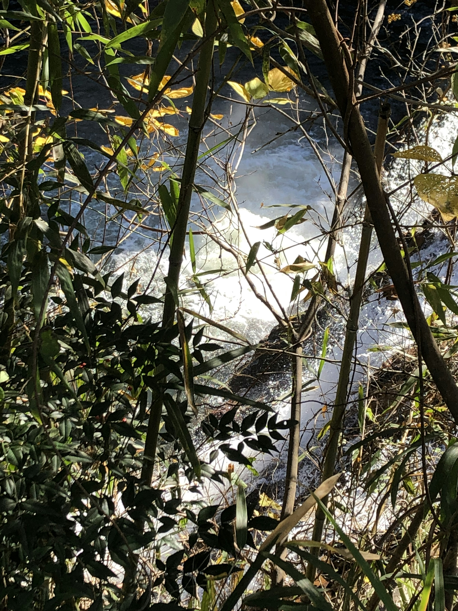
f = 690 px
Work out how far the green bamboo leaf near column 186, row 363 is from the yellowing leaf near column 419, row 154. (in feet) Tell me briefly.
It comes to 2.2 feet.
the depth at the dry stick near column 351, row 339? (in feet) Tell me briefly.
Somewhere near 5.9 feet.
how long the green bamboo leaf near column 186, row 363 is? (in feet) Tell me briefly.
I make the green bamboo leaf near column 186, row 363 about 0.7 feet.
